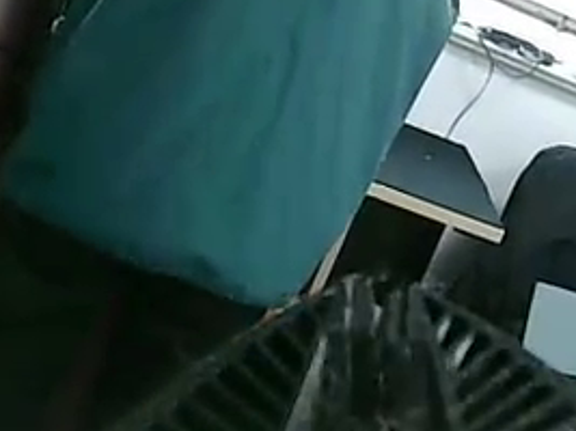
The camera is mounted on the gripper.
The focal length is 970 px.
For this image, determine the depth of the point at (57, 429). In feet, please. approx. 4.6 ft
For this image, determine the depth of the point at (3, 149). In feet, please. approx. 4.9 ft
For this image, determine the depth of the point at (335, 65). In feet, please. approx. 3.7 ft
